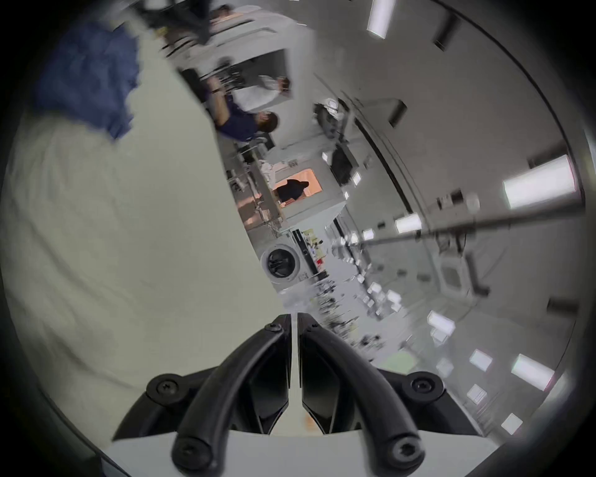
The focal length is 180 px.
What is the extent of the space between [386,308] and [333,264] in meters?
3.531

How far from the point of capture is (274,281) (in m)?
2.070

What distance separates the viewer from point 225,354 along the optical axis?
1.117ft

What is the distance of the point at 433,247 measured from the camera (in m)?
5.586

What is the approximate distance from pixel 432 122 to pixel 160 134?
5.944m

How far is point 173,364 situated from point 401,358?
19.864ft

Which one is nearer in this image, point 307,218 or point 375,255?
point 307,218

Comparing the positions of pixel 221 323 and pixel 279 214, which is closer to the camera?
pixel 221 323

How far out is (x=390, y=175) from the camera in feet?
13.923

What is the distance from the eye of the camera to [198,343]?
11.25 inches

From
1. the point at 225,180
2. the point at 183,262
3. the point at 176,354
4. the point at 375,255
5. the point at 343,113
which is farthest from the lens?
the point at 375,255

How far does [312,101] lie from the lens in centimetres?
491.2

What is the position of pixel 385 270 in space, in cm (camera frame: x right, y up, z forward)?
(450.2, -164.9, 836.3)

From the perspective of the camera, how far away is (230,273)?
588 millimetres

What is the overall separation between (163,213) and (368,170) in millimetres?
9105

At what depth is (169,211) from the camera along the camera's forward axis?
38.4cm

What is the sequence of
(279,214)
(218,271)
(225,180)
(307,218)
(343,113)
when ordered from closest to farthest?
(218,271) < (225,180) < (279,214) < (343,113) < (307,218)

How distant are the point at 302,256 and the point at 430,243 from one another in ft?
20.689

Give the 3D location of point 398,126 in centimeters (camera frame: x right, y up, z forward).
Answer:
(340.3, 381.3, 460.0)

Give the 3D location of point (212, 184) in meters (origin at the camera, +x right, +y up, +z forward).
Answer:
(-0.414, 0.259, 0.760)

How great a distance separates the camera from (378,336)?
13.837ft

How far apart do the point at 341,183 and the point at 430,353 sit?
371.14 inches

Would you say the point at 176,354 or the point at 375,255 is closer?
the point at 176,354
